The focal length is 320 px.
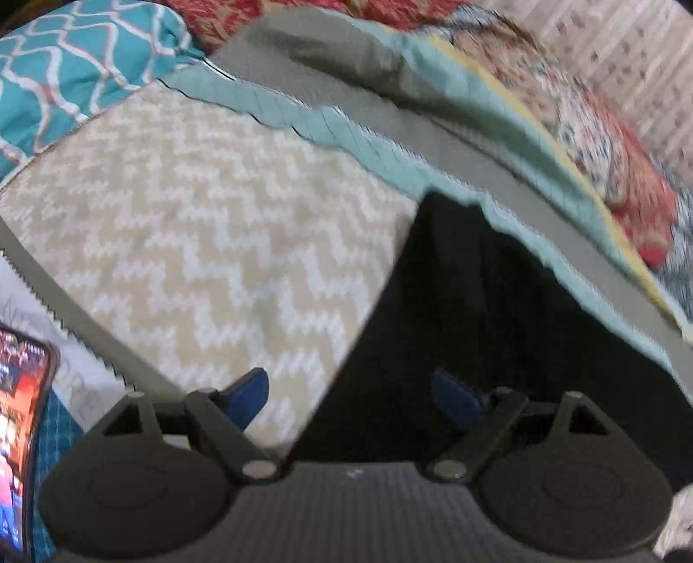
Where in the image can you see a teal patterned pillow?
(65, 74)

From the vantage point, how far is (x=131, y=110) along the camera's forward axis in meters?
0.24

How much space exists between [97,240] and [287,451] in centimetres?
18.1

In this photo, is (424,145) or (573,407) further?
(424,145)

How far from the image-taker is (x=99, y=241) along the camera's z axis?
0.537 ft

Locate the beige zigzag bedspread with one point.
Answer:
[207, 224]

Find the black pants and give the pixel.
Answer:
[497, 312]

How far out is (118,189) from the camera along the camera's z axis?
0.19m

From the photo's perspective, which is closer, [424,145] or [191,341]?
[191,341]

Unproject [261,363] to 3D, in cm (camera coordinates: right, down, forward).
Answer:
(-4.8, 3.2, 16.1)

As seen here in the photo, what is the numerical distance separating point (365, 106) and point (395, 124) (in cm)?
4.7

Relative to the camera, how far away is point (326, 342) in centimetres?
18.0

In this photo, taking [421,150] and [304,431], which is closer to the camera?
[304,431]

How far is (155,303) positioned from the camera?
161 mm

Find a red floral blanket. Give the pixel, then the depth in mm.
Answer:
(607, 143), 371 mm

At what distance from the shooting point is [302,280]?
197mm

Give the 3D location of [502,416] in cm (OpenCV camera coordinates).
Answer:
(4.2, 3.3, 8.1)

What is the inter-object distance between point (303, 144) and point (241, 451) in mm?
285

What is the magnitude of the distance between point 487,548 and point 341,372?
0.14m

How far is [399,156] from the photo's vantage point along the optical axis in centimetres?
33.5

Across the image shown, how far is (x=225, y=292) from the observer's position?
0.585 ft

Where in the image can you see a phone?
(22,415)
